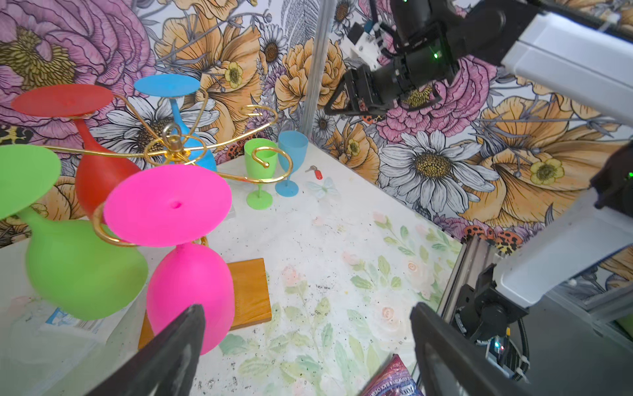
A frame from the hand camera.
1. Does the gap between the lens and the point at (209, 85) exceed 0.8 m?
no
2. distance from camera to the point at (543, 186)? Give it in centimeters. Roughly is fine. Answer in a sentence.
The point at (543, 186) lies at roughly 57 cm from the camera.
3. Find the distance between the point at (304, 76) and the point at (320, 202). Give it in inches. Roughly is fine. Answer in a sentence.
The straight-line distance between the point at (304, 76) and the point at (320, 202) is 19 in.
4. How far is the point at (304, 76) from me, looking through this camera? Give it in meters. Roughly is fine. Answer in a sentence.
From where the picture was taken, the point at (304, 76) is about 0.86 m away.
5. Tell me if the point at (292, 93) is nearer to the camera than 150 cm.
yes
